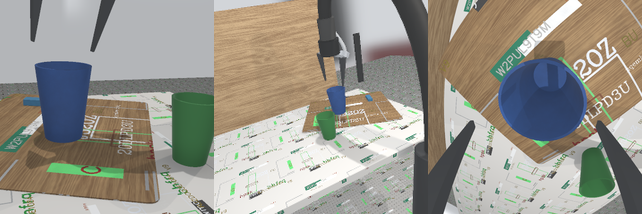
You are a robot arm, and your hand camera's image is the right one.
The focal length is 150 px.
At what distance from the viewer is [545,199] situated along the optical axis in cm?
40.9

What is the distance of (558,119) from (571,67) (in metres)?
0.097

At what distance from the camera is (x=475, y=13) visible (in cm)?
20.5

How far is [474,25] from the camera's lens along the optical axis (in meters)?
0.216

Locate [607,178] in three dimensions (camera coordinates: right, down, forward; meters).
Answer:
(0.120, 0.118, 0.204)

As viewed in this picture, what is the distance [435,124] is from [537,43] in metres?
0.814

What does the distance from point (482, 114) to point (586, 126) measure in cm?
21.1

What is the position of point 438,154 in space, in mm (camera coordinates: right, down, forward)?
(-687, 341, 867)

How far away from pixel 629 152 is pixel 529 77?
0.903 ft

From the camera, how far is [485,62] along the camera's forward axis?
0.244m

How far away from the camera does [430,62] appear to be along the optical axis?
1.734 feet

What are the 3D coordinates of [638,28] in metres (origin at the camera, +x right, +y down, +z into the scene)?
(0.166, -0.125, 0.172)

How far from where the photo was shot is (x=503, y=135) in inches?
12.29

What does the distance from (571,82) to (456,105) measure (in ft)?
0.830

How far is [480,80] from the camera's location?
262 millimetres

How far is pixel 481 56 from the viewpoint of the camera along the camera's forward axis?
24.0 centimetres

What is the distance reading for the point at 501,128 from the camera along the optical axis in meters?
0.302
